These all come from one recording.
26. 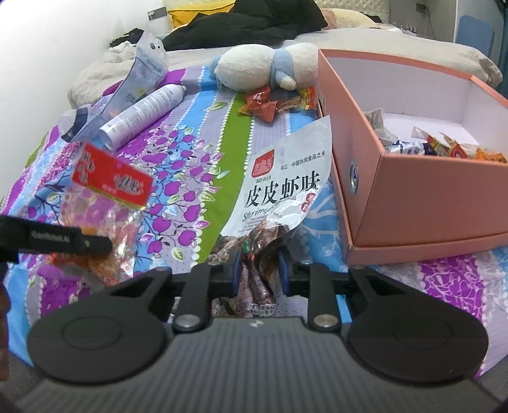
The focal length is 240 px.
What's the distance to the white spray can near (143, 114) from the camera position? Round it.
about 0.41 m
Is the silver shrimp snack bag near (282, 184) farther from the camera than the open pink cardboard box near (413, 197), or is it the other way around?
the silver shrimp snack bag
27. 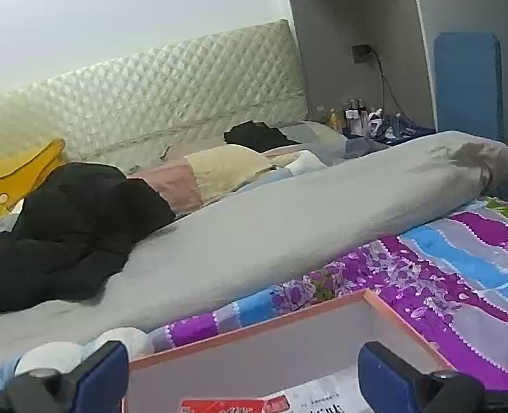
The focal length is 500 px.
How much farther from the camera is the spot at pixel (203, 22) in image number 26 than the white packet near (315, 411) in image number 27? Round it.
0.08 m
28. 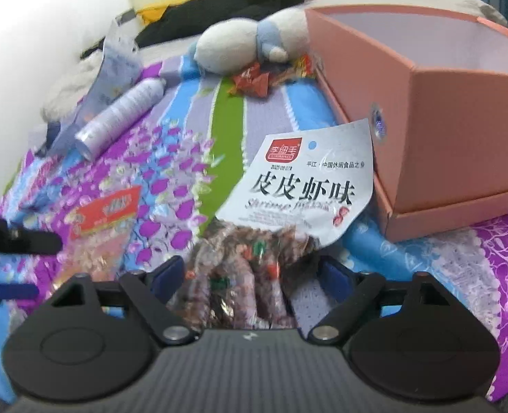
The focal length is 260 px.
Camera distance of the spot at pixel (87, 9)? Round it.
about 1.26 m
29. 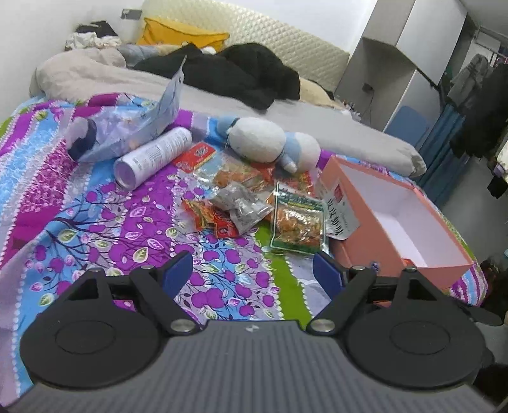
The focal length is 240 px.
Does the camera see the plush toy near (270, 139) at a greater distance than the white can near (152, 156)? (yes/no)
yes
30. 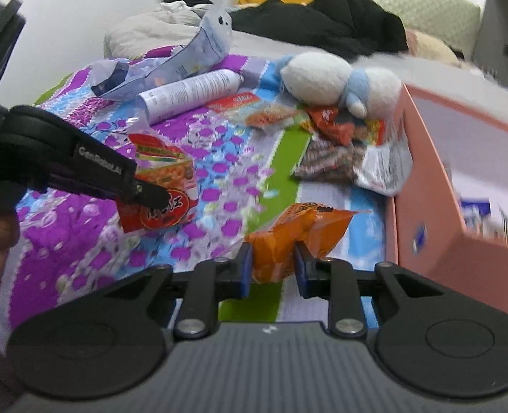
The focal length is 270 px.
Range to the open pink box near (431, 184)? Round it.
about 0.18 m
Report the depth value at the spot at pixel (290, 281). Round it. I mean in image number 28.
about 0.15 m
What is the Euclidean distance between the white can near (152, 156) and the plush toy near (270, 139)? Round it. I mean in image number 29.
about 0.26 m
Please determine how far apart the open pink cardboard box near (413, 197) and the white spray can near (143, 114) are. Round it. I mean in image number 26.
about 0.47 m
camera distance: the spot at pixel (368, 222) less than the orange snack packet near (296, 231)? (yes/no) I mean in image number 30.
no
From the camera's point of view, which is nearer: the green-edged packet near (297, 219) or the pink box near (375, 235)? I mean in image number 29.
the pink box
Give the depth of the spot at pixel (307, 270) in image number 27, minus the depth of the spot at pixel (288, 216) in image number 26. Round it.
0.77 m
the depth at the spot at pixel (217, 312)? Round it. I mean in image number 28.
about 0.12 m
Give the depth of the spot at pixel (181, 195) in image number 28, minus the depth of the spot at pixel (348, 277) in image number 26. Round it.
0.15 m
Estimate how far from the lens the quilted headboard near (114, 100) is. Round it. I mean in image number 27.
about 2.04 m
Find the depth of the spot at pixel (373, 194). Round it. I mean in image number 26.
about 0.13 m
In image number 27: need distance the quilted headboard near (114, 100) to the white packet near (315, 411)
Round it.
about 1.78 m
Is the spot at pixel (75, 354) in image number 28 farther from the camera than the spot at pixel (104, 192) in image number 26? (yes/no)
no
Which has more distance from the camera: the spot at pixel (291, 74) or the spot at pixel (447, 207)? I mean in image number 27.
the spot at pixel (291, 74)
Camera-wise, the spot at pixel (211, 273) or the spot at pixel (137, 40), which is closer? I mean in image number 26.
the spot at pixel (211, 273)
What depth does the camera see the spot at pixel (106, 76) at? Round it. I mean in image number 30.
about 0.40 m
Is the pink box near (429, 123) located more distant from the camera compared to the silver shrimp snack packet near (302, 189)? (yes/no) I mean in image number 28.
no
